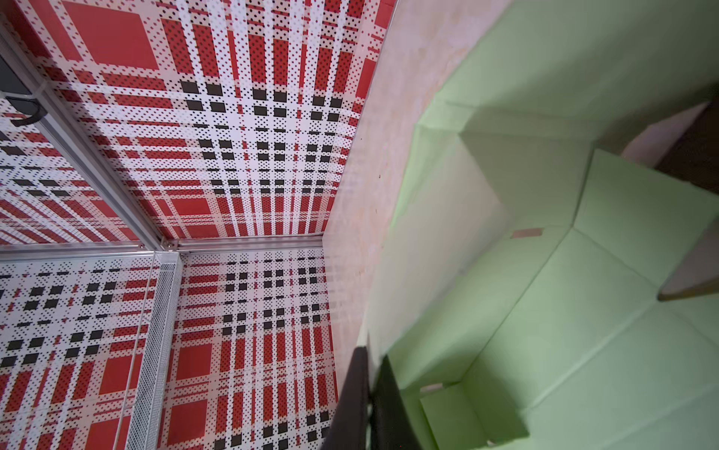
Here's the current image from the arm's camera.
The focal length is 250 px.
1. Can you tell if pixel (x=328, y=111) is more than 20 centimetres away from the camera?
Yep.
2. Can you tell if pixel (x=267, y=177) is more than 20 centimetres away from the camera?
Yep.
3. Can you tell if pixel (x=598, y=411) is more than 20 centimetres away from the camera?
Nope.
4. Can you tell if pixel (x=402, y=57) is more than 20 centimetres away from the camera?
Yep.
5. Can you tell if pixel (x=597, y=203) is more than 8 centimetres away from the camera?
Yep.
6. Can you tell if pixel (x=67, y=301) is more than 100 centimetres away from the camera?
Nope.
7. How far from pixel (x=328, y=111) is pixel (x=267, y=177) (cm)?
21.8
